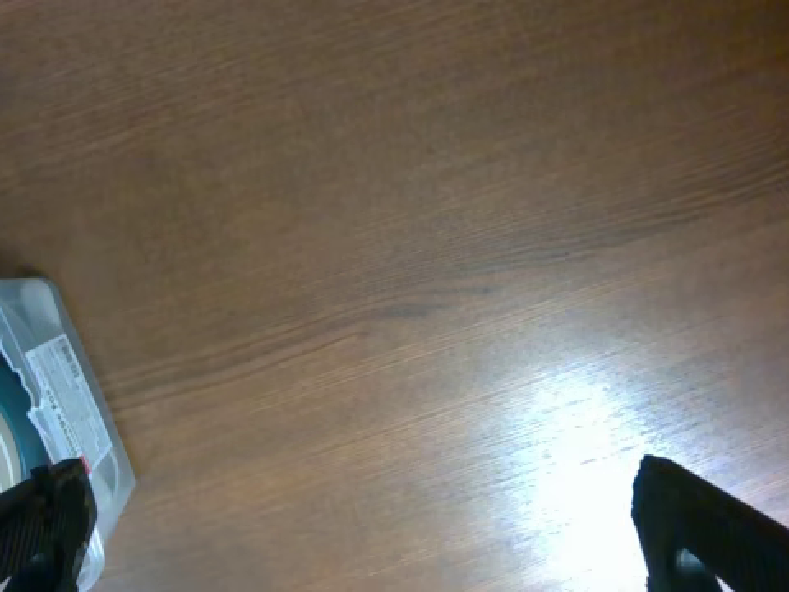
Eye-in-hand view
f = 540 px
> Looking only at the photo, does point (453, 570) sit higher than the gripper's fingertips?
no
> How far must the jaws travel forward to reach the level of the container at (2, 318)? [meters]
approximately 0.170 m
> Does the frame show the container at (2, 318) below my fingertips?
no
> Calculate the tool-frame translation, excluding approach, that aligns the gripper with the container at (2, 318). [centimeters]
18.0 cm left / 5.3 cm down
